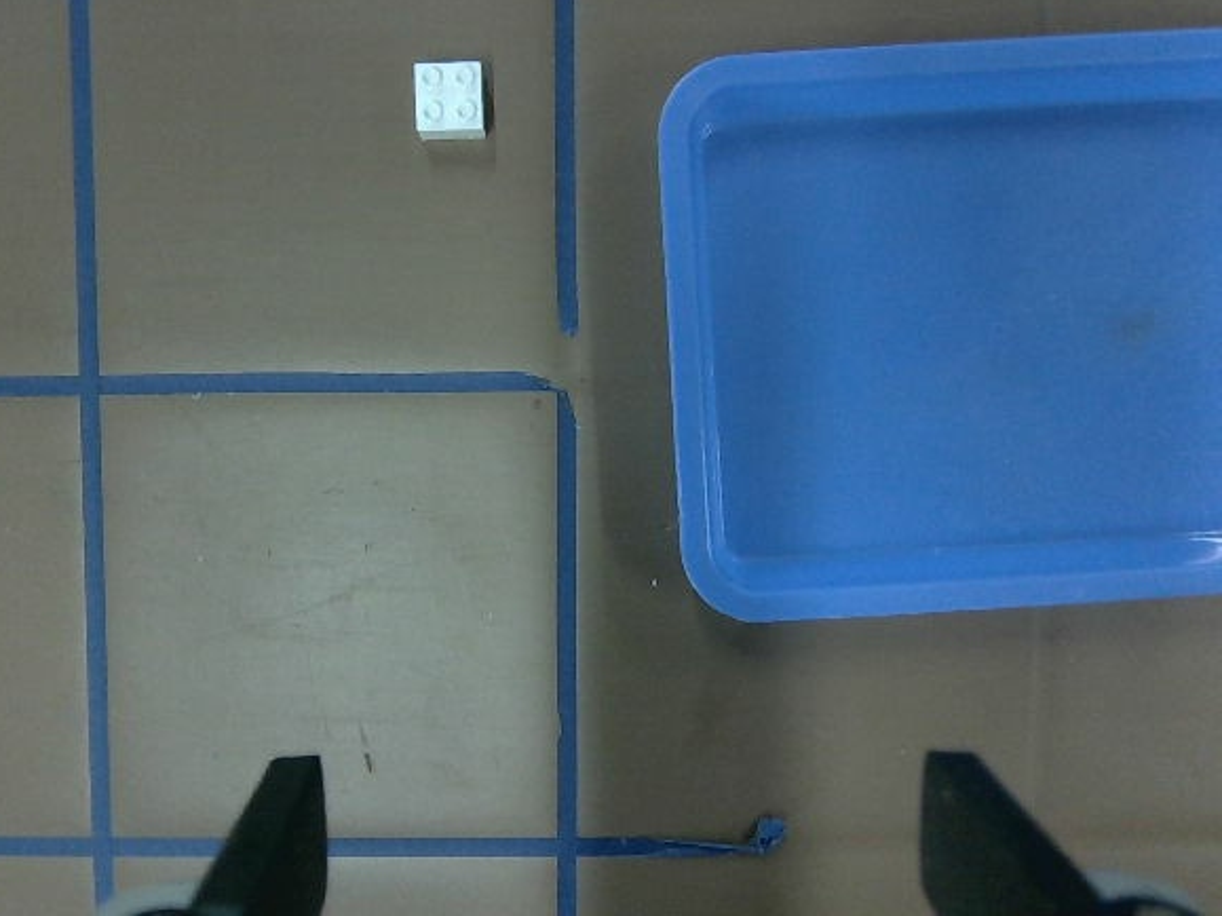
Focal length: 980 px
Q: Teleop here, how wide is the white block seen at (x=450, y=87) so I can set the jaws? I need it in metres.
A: ~0.033 m
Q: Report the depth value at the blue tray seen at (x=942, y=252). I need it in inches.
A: ~19.2 in
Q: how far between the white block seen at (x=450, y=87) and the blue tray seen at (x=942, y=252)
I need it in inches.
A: ~10.0 in
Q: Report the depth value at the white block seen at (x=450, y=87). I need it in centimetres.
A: ~46.7 cm
